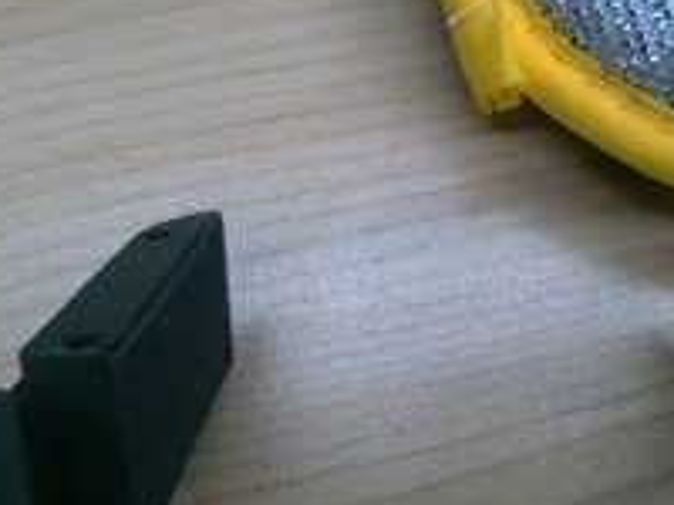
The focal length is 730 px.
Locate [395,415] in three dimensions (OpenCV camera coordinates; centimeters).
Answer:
(0.9, 2.4, 10.8)

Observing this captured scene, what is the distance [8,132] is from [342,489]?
8.5 centimetres

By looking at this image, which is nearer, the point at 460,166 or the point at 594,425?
the point at 594,425

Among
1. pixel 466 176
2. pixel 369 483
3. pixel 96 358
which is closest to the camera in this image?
pixel 96 358

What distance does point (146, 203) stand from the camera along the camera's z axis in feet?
0.413

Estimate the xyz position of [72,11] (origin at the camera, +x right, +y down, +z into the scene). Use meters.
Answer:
(-0.051, -0.047, 0.145)

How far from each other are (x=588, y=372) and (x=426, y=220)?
1.39 inches

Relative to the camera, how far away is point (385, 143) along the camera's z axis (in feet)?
0.423

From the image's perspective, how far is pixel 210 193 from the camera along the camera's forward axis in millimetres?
126

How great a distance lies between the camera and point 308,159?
12.8 centimetres

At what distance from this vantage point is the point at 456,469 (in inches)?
4.09

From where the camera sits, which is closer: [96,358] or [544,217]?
[96,358]

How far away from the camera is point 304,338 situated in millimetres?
114

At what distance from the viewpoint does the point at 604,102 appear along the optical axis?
0.111 metres

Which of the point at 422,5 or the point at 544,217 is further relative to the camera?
the point at 422,5

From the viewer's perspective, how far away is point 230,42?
14.0cm

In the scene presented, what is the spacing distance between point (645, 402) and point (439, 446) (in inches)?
1.24

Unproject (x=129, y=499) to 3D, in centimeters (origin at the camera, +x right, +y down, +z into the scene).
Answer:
(-1.9, 2.2, 6.9)

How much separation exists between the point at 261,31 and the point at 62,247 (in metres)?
0.054

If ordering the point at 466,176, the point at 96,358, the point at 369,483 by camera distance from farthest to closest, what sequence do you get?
1. the point at 466,176
2. the point at 369,483
3. the point at 96,358

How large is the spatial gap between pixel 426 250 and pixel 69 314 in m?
0.063

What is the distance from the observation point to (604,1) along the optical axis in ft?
0.347

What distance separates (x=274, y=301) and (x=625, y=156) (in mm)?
60
